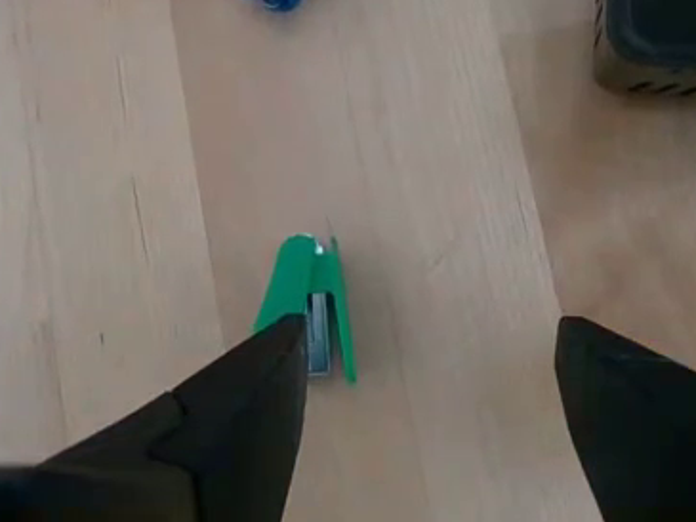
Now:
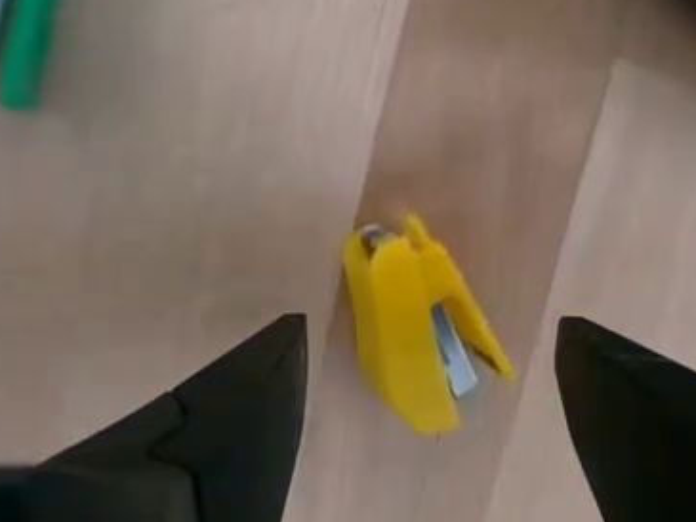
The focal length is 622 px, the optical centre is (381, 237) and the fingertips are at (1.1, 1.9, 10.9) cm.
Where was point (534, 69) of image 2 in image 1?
[642, 201]
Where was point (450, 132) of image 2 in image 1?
[607, 268]
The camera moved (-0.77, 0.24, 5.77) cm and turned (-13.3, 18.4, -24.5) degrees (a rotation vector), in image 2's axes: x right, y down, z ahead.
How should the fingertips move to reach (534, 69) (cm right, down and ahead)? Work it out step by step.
Same point in image 1: (642, 201)
Lens distortion: small
Without the rotation = (642, 201) rotated by (13.3, -18.4, 24.5) degrees = (458, 130)
Parallax in x = 458 − 534 = -76 px
Pixels from centre = 458 − 381 = 77 px
Depth = (focal length × move right − pixels from centre × move ahead) / parallax = (622 × (-0.77) − 77 × 5.77) / (-76) = (-478.94 − 444.29) / (-76) = -923.23 / (-76) = 12.1 cm
Right of the camera = (x − centre x) × depth / focal length = (534 − 381) × 12.1 / 622 = 3.0 cm
Down from the camera = (y − centre y) × depth / focal length = (69 − 237) × 12.1 / 622 = -3.3 cm
Offset = (right, down, depth) − fingertips = (3.0, -3.3, 12.1) − (1.1, 1.9, 10.9) = (1.9, -5.2, 1.2) cm
Is that point where the fingertips would close? no
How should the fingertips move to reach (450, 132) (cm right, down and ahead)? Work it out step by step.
Same point in image 1: (607, 268)
Lens distortion: small
Without the rotation = (607, 268) rotated by (13.3, -18.4, 24.5) degrees = (402, 173)
Parallax in x = 402 − 450 = -48 px
Pixels from centre = 402 − 381 = 21 px
Depth = (focal length × move right − pixels from centre × move ahead) / parallax = (622 × (-0.77) − 21 × 5.77) / (-48) = (-478.94 − 121.17) / (-48) = -600.11 / (-48) = 12.5 cm
Right of the camera = (x − centre x) × depth / focal length = (450 − 381) × 12.5 / 622 = 1.4 cm
Down from the camera = (y − centre y) × depth / focal length = (132 − 237) × 12.5 / 622 = -2.1 cm
Offset = (right, down, depth) − fingertips = (1.4, -2.1, 12.5) − (1.1, 1.9, 10.9) = (0.3, -4.0, 1.6) cm
Is that point where the fingertips would close? no
